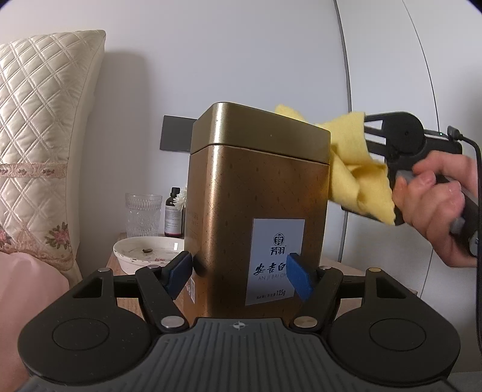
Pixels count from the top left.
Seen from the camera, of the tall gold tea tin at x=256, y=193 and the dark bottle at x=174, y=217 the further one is the dark bottle.
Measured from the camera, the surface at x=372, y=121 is 0.18 metres away.
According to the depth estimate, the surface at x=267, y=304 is 0.14 metres from the camera.
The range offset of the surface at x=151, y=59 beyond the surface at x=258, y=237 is 0.34 metres.
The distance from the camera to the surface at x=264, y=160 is 0.13 metres.
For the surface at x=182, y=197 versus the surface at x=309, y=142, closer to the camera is the surface at x=309, y=142.
